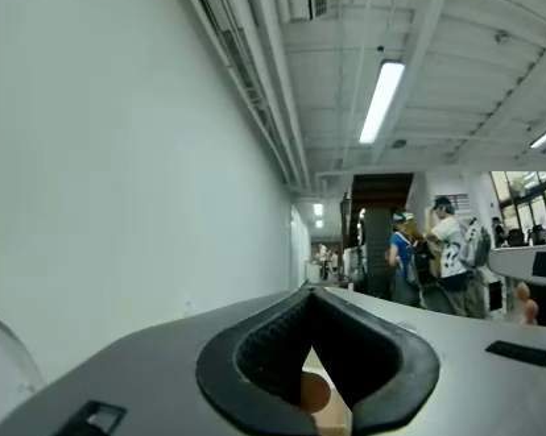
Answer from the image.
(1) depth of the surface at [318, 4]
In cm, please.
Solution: 81.6 cm.
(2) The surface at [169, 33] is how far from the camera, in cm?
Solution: 75.3 cm.
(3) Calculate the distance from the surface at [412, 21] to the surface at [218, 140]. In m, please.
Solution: 1.840 m.
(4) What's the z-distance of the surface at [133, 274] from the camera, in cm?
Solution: 74.4 cm.
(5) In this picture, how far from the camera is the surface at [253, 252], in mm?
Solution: 2076 mm.
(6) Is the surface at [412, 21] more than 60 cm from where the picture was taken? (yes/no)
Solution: Yes.
